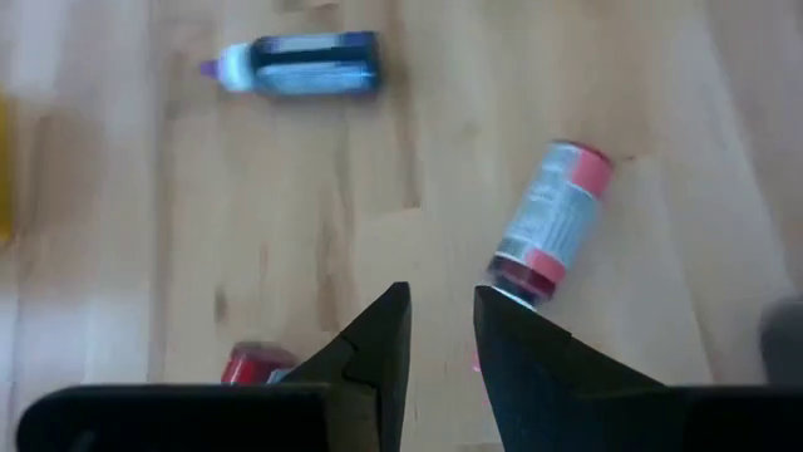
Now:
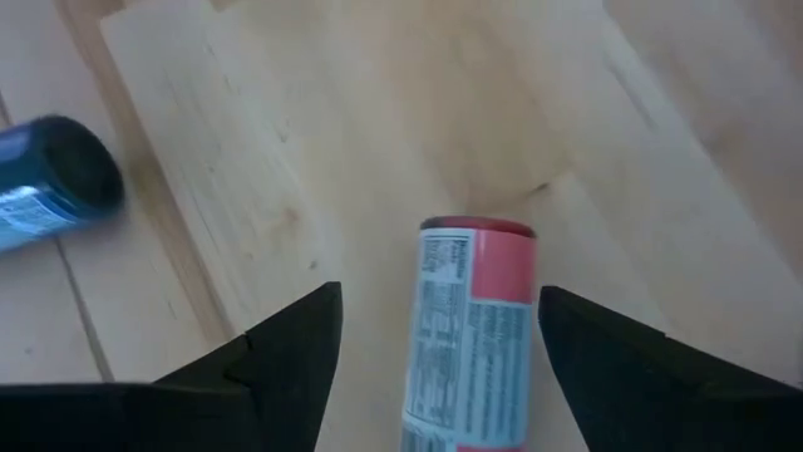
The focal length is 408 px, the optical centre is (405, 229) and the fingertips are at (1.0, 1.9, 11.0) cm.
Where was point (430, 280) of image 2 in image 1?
[545, 168]
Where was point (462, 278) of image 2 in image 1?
[564, 170]
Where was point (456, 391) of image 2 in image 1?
[543, 224]
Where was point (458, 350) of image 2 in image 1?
[550, 205]
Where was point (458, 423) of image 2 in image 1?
[539, 239]
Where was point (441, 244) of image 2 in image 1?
[557, 151]
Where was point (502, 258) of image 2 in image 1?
[588, 167]
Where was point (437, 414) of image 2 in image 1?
[526, 231]
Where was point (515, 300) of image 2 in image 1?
[589, 192]
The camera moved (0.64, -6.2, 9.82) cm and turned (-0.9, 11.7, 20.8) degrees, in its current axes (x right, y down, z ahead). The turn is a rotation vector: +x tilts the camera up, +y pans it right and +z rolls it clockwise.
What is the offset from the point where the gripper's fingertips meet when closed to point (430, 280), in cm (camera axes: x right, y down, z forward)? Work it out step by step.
Match in image 1: (545, 168)
Lens distortion: small
Without the rotation = (545, 168) rotated by (0.9, -11.7, -20.8) degrees = (429, 135)
Parallax in y = 135 − 280 = -145 px
Pixels from centre = 135 − 229 = -94 px
Depth = (focal length × move down − pixels from centre × move ahead) / parallax = (408 × (-6.2) − (-94) × 9.82) / (-145) = (-2529.6 − (-923.08)) / (-145) = -1606.52 / (-145) = 11.1 cm
Right of the camera = (x − centre x) × depth / focal length = (430 − 405) × 11.1 / 408 = 0.7 cm
Down from the camera = (y − centre y) × depth / focal length = (280 − 229) × 11.1 / 408 = 1.4 cm
Offset = (right, down, depth) − fingertips = (0.7, 1.4, 11.1) − (1.0, 1.9, 11.0) = (-0.3, -0.5, 0.1) cm
Would the fingertips close on that exact spot? yes
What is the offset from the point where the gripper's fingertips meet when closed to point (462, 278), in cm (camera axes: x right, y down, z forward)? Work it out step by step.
Match in image 1: (564, 170)
Lens distortion: small
Without the rotation = (564, 170) rotated by (0.9, -11.7, -20.8) degrees = (446, 131)
Parallax in y = 131 − 278 = -147 px
Pixels from centre = 131 − 229 = -98 px
Depth = (focal length × move down − pixels from centre × move ahead) / parallax = (408 × (-6.2) − (-98) × 9.82) / (-147) = (-2529.6 − (-962.36)) / (-147) = -1567.24 / (-147) = 10.7 cm
Right of the camera = (x − centre x) × depth / focal length = (462 − 405) × 10.7 / 408 = 1.5 cm
Down from the camera = (y − centre y) × depth / focal length = (278 − 229) × 10.7 / 408 = 1.3 cm
Offset = (right, down, depth) − fingertips = (1.5, 1.3, 10.7) − (1.0, 1.9, 11.0) = (0.5, -0.6, -0.3) cm
Would the fingertips close on that exact spot? yes
